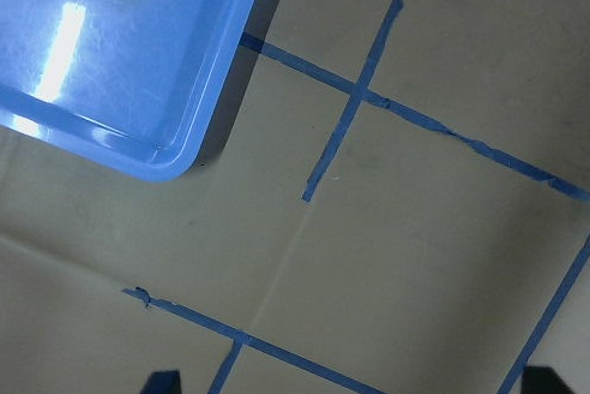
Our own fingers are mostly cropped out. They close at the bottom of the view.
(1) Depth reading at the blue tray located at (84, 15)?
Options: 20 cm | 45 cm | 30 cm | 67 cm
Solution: 45 cm
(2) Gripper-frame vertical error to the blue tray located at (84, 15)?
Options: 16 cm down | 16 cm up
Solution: 16 cm up
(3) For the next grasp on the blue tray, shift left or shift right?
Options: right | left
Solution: left
